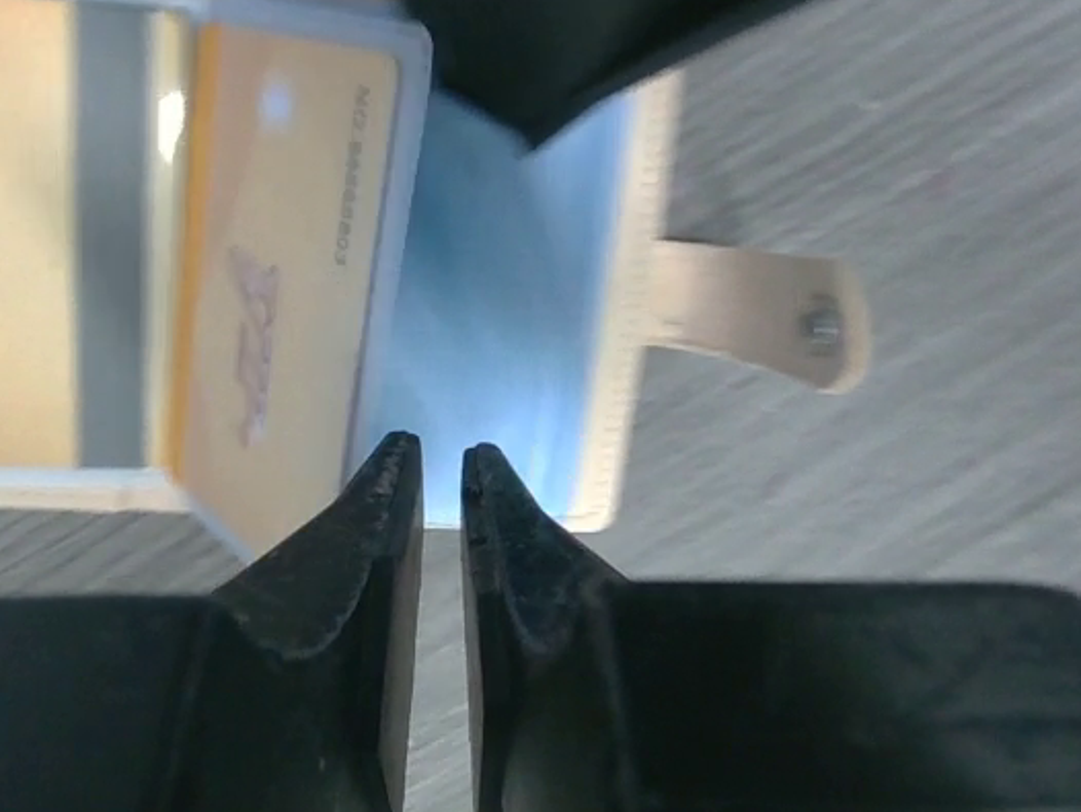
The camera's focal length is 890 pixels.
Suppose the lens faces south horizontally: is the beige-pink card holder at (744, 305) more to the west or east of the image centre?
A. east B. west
B.

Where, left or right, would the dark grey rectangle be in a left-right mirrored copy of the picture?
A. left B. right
B.

